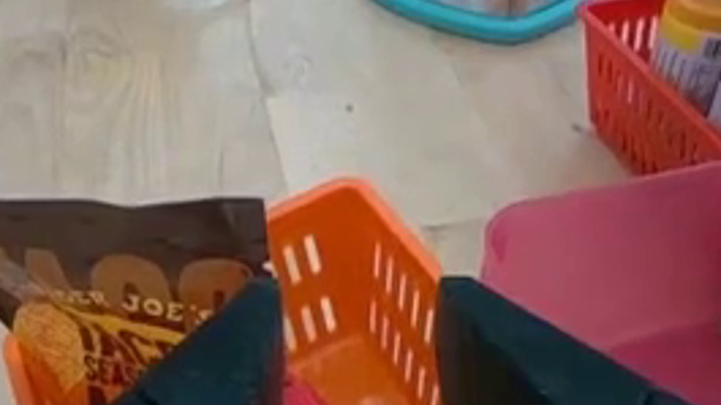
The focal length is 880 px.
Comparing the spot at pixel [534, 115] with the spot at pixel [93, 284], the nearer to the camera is the spot at pixel [93, 284].
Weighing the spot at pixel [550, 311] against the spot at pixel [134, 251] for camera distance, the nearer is the spot at pixel [134, 251].
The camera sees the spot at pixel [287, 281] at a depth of 26.7 cm.
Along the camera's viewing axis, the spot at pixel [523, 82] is 42.9 cm out.
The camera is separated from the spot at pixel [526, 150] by 38.9 cm.
